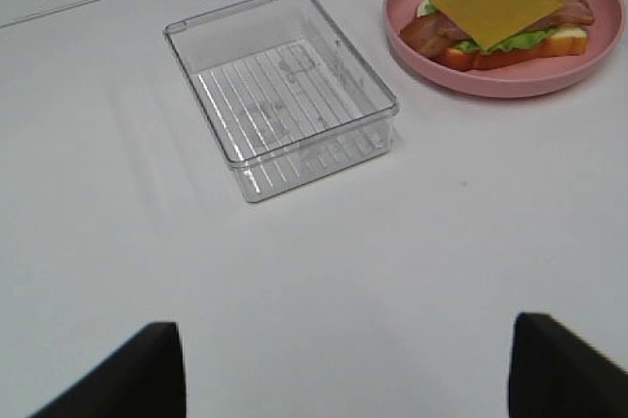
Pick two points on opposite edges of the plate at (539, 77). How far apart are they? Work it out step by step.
Physical size ~ 20.4 cm
Edges: (385, 21), (623, 21)
Size in the image = 623 - 385 = 238 px
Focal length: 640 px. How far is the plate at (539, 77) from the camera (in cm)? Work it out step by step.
Depth = focal length * physical size / size in the image = 640 * 20.4 / 238 = 54.9 cm
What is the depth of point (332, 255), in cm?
44.0
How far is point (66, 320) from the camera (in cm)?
41.8
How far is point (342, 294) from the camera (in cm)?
41.9
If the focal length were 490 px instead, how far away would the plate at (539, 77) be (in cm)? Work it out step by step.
Depth = focal length * physical size / size in the image = 490 * 20.4 / 238 = 42.0 cm
